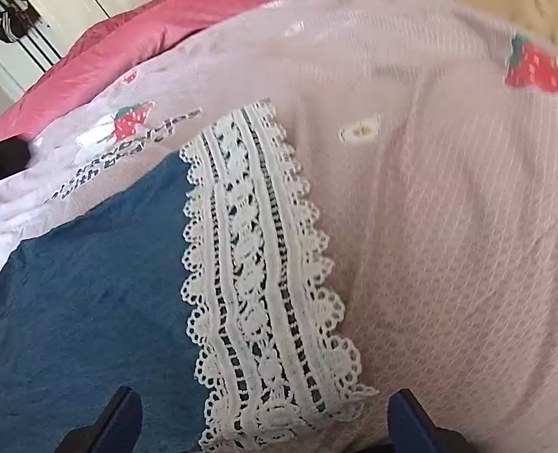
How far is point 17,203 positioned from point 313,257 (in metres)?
0.601

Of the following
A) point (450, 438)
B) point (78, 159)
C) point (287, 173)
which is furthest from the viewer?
point (78, 159)

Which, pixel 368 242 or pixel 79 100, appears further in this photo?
pixel 79 100

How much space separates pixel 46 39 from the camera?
2.597 metres

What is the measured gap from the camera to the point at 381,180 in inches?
7.07

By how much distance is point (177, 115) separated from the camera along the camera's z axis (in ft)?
1.331

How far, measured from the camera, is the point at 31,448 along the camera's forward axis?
16.5 centimetres

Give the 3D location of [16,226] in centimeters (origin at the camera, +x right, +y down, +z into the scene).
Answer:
(-39.7, -1.9, 46.3)

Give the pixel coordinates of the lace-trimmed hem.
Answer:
[261, 285]

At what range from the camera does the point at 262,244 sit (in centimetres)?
18.2

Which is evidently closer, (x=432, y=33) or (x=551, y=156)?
(x=551, y=156)

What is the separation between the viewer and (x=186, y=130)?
354 mm

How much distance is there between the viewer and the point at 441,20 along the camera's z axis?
29.0 centimetres

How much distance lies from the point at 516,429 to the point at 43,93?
1071 millimetres

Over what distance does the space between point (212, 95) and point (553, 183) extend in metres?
0.340

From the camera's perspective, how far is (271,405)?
0.135m

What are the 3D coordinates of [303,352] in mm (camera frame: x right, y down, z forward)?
(10, 50, 141)

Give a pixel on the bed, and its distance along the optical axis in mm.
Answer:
(510, 273), 135 mm

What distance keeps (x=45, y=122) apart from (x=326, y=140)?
842 mm
